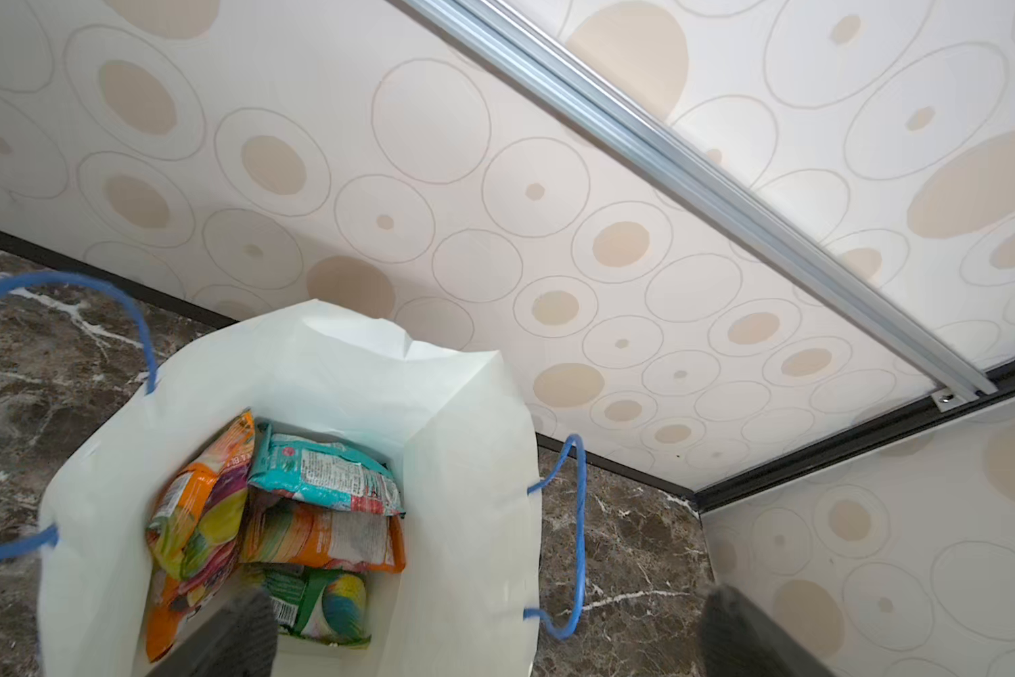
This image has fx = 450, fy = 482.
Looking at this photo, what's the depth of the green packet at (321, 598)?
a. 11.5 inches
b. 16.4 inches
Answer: b. 16.4 inches
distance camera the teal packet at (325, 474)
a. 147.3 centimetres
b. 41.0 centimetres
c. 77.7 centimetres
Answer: b. 41.0 centimetres
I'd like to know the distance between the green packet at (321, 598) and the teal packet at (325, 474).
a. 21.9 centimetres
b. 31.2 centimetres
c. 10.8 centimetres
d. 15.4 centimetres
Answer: c. 10.8 centimetres
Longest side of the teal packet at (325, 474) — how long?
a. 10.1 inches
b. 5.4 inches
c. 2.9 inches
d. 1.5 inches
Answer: b. 5.4 inches
